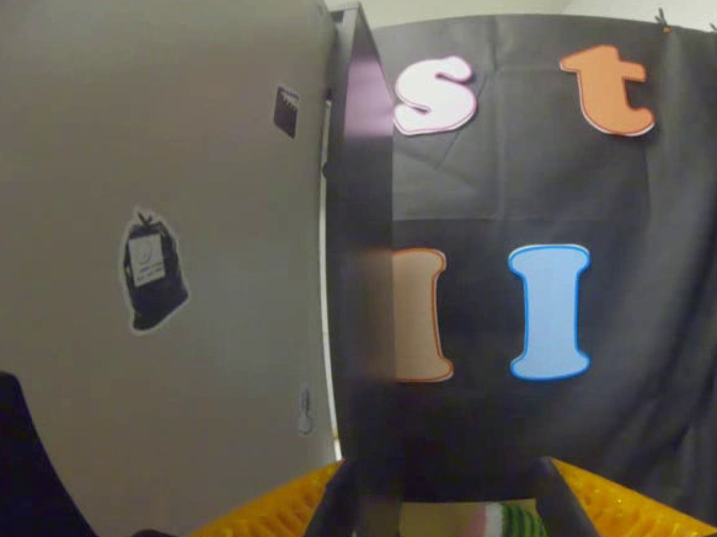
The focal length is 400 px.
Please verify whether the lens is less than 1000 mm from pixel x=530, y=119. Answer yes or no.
Yes

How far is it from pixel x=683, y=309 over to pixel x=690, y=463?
Estimated: 447 mm.

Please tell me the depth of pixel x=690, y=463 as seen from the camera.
About 579 mm from the camera.

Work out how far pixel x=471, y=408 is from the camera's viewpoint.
796 mm.

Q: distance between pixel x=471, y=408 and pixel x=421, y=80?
They're about 848 mm apart.

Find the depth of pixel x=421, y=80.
817 mm.

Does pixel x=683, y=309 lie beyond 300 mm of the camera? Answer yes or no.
Yes

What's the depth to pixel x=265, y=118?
Approximately 269 mm.

